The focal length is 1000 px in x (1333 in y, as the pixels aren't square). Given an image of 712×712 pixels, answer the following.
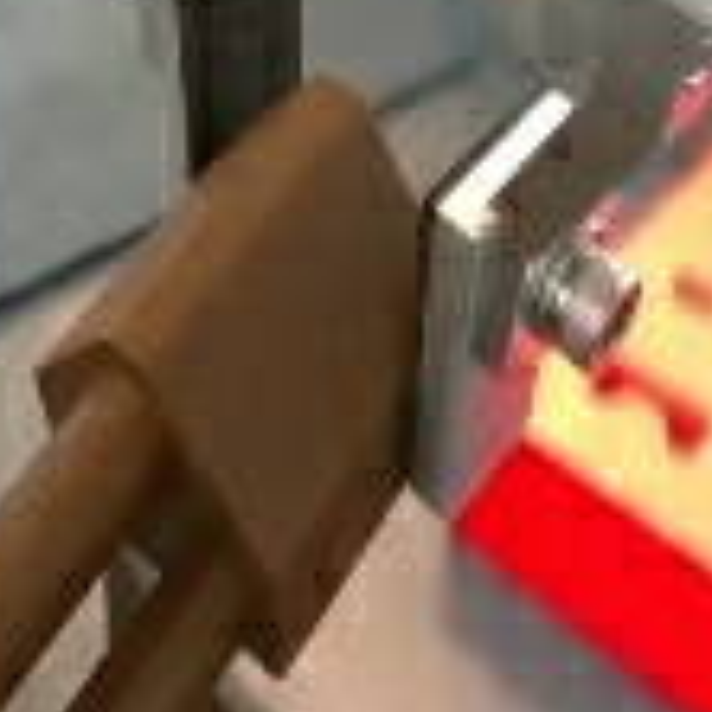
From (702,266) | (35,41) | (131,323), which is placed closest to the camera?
(131,323)

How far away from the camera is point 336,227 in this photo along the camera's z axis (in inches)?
4.86

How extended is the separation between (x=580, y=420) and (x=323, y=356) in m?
0.24

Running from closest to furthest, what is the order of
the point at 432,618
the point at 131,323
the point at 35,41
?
the point at 131,323, the point at 432,618, the point at 35,41

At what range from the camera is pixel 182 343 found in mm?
109

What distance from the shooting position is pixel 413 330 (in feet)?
0.43

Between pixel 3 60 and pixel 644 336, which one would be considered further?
pixel 3 60

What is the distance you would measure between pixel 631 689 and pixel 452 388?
249 mm

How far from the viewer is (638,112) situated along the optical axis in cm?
10.9

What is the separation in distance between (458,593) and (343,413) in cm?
25.0

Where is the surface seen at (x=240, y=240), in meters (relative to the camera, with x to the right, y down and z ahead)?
(-0.013, -0.010, 0.116)

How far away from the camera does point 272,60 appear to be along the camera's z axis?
0.461 ft

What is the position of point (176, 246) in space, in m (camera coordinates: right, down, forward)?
(-0.021, -0.009, 0.115)

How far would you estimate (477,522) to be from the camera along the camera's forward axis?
1.213 feet

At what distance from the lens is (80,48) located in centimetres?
47.0

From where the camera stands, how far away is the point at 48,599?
100 millimetres

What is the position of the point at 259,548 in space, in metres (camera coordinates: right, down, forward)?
(-0.011, 0.016, 0.112)

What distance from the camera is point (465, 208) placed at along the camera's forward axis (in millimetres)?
117

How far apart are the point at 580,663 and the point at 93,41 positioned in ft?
1.00

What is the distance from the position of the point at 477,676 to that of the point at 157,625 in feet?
0.79

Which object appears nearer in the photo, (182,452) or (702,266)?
(182,452)

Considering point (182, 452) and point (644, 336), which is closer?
point (182, 452)

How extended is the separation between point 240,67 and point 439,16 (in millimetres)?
513
